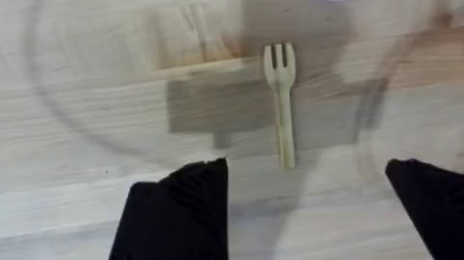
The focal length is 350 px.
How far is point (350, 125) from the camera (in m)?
0.31
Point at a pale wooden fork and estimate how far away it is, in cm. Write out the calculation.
Pixel: (281, 101)
Edges: (277, 43), (287, 168)
Size in the image = sqrt((287 - 277)^2 + (168 - 43)^2) = 125 px
Physical size: about 11.2 cm
Depth = focal length * physical size / size in the image = 350 * 11.2 / 125 = 31.4 cm
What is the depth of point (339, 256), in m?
0.37
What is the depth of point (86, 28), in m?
0.27
